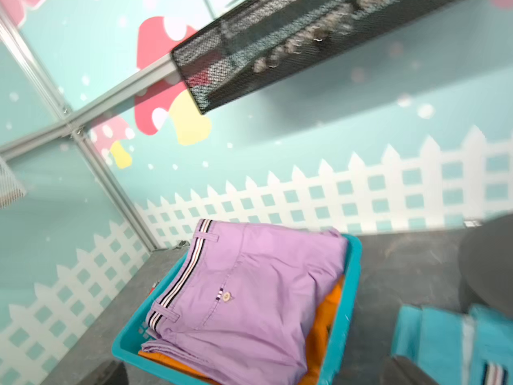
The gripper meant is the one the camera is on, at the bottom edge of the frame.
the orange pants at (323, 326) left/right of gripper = Right.
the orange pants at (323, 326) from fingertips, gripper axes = Right by 8.7 cm, then down by 17.9 cm, then forward by 20.4 cm.
